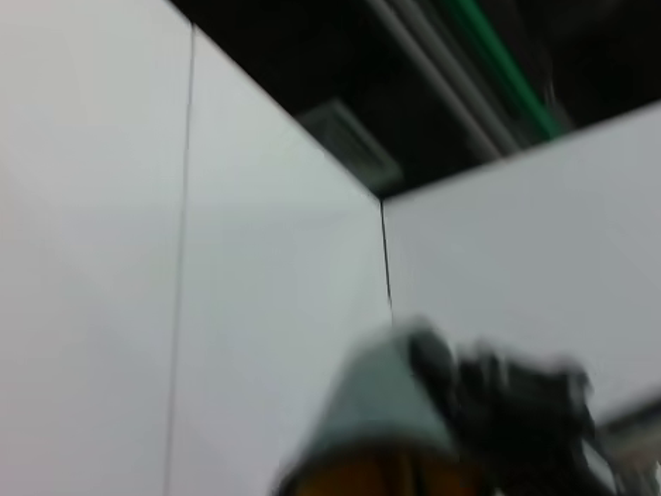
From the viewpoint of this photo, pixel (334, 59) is 278.1cm away.
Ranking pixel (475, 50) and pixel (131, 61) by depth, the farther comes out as pixel (475, 50).
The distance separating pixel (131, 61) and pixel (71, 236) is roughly 22.0cm.
